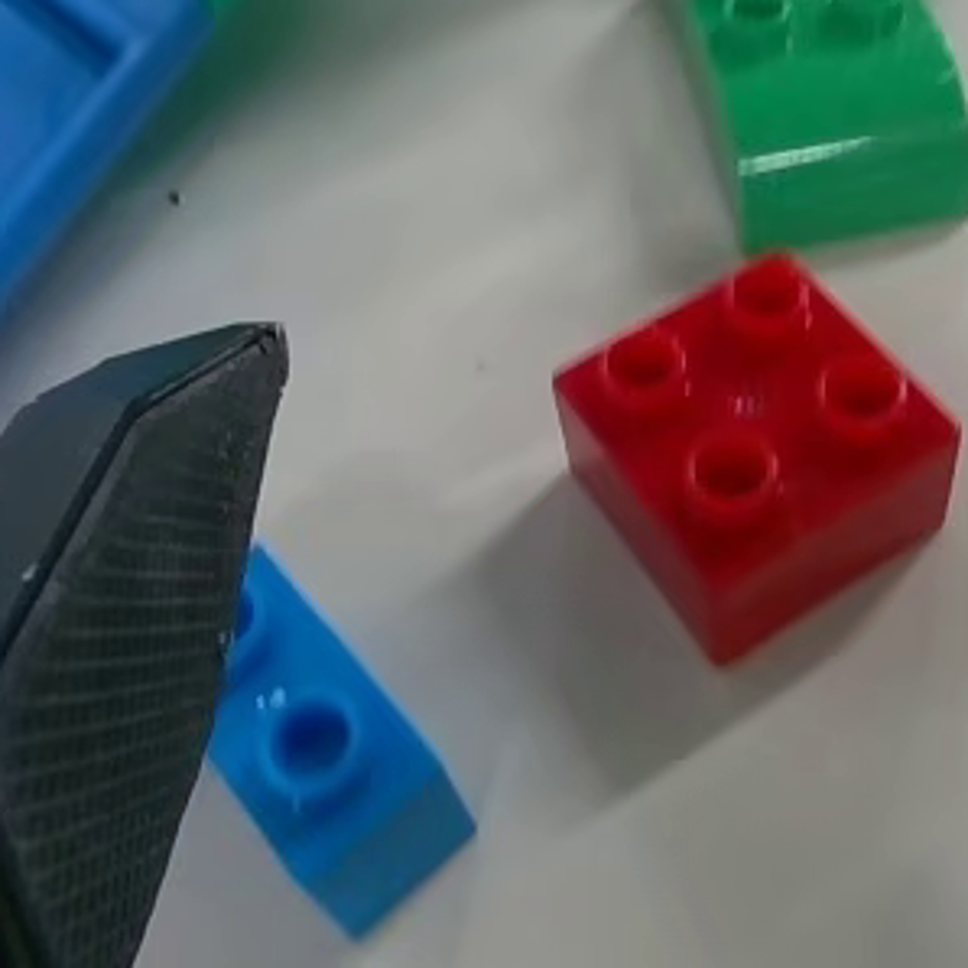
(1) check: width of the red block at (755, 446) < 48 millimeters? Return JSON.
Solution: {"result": true}
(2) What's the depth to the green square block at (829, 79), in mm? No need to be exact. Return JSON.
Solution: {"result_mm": 171}
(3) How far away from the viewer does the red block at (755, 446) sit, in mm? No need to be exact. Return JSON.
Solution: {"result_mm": 126}
